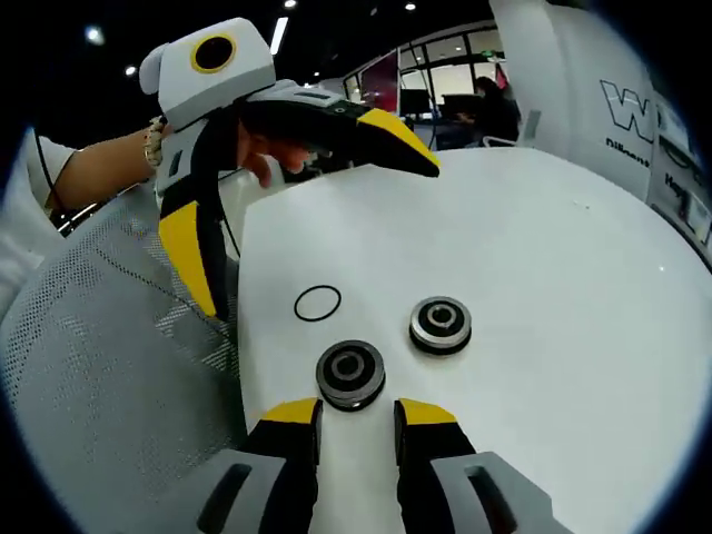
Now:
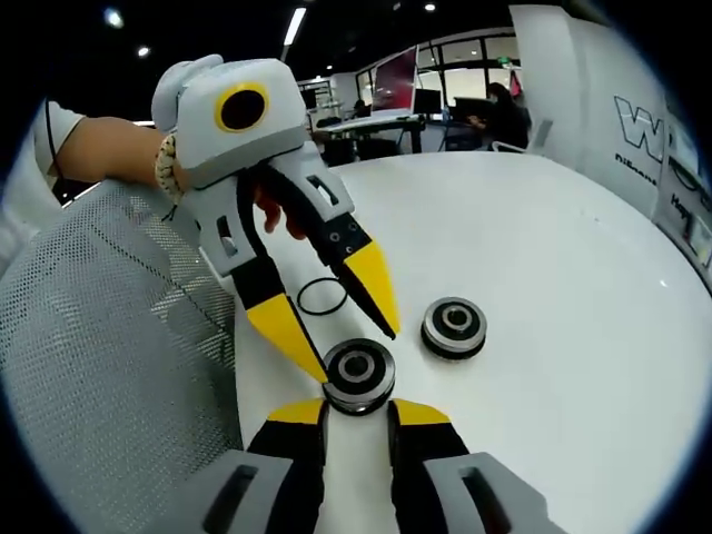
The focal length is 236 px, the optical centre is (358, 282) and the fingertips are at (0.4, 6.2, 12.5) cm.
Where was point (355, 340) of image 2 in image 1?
[346, 342]
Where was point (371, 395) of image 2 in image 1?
[363, 392]
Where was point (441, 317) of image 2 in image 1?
[426, 316]
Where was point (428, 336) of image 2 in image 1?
[415, 334]
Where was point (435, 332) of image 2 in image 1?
[421, 330]
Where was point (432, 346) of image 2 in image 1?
[418, 343]
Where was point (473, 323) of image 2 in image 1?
[457, 319]
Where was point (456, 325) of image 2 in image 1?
[441, 322]
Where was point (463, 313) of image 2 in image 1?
[447, 311]
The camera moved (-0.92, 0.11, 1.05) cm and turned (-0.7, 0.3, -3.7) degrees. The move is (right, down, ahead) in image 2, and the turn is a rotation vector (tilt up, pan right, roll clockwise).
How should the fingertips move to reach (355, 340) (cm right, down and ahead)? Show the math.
Same point in image 1: (346, 342)
Lens distortion: small
Corrected for the turn = (346, 342) rotated by (0.7, -0.3, 3.7) degrees = (341, 338)
Shift in x = 341 - 355 = -14 px
Pixels from centre = 341 - 358 = -17 px
Depth = (focal length · move right - pixels from centre · move ahead) / shift = (236 · (-0.92) - (-17) · 1.05) / (-14) = (-217.12 - (-17.85)) / (-14) = -199.27 / (-14) = 14.2 cm
Right of the camera = (x - centre x) · depth / focal length = (355 - 358) · 14.2 / 236 = -0.2 cm
Down from the camera = (y - centre y) · depth / focal length = (340 - 282) · 14.2 / 236 = 3.5 cm
From the fingertips = (right, down, depth) - fingertips = (-0.2, 3.5, 14.2) - (0.4, 6.2, 12.5) = (-0.6, -2.7, 1.7) cm
Is that point where the fingertips would close? no
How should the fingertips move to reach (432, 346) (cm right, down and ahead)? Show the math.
Same point in image 1: (418, 343)
Lens distortion: too large to triangulate
Depth by eye ≈ 13.3 cm
Right of the camera ≈ 4.4 cm
Down from the camera ≈ 3.9 cm
From the fingertips = (right, down, depth) - fingertips = (4.4, 3.9, 13.3) - (0.4, 6.2, 12.5) = (4.0, -2.3, 0.8) cm
Is that point where the fingertips would close? no
